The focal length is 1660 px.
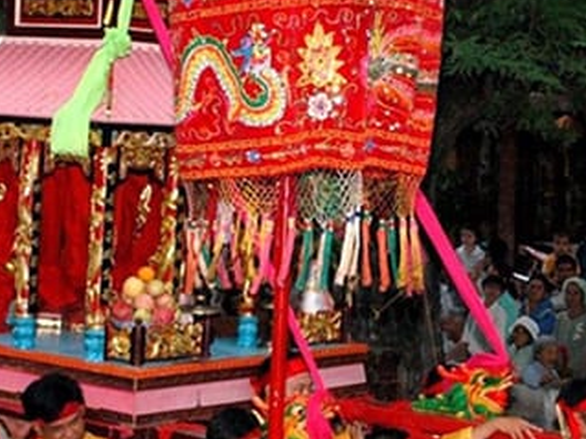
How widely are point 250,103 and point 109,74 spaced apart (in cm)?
291

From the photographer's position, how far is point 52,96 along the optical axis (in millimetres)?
10110

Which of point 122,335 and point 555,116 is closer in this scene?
point 122,335

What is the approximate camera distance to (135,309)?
9440 mm

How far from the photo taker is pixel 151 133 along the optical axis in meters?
9.63

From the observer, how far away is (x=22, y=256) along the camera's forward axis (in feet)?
33.6

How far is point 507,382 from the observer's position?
794 centimetres

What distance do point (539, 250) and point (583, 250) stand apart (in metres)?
3.86

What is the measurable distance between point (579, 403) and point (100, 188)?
345cm

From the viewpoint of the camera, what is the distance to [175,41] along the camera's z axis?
6.35 metres

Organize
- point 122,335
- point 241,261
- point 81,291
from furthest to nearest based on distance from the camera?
point 81,291, point 122,335, point 241,261

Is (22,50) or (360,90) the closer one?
(360,90)

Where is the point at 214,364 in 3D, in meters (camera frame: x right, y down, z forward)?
(-0.46, 0.84, 9.62)

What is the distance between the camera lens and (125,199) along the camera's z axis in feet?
38.0

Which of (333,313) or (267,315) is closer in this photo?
(333,313)

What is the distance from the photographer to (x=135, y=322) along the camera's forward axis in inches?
369

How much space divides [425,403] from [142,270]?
2.41m

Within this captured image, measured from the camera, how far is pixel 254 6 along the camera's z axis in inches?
238

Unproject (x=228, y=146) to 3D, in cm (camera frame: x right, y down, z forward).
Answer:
(-24, -27, 620)

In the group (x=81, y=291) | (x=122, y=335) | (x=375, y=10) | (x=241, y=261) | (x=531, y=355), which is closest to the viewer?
(x=375, y=10)

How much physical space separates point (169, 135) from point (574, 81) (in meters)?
3.76

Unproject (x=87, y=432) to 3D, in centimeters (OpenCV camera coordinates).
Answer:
(-107, 111, 865)

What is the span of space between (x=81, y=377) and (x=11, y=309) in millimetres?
1476
